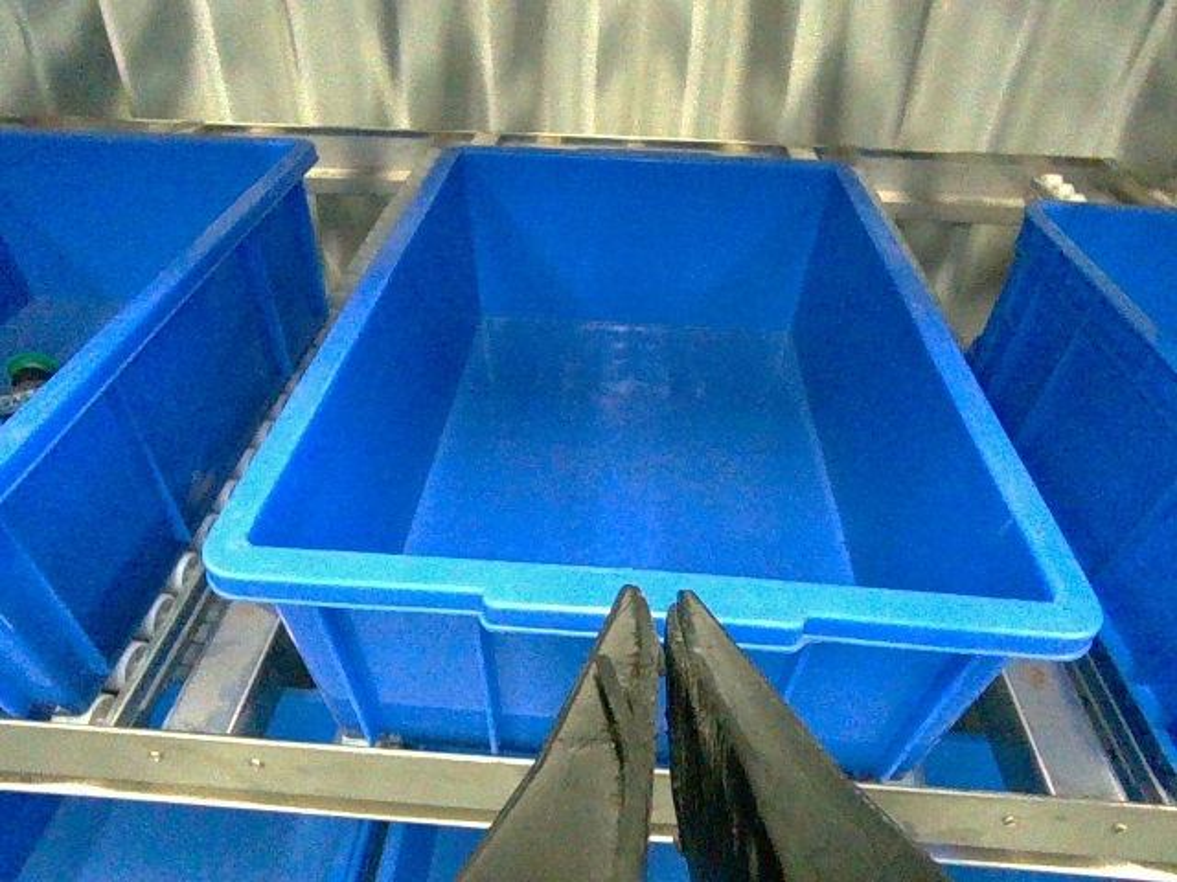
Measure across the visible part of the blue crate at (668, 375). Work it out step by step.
Physical size ≈ 34.9 cm
Opposite edges: (273, 431), (1028, 482)
Size in the image = √((1028 - 273)² + (482 - 431)²) = 757 px
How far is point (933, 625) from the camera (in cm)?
26.4
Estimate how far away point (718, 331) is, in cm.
74.9
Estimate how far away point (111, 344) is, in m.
0.389
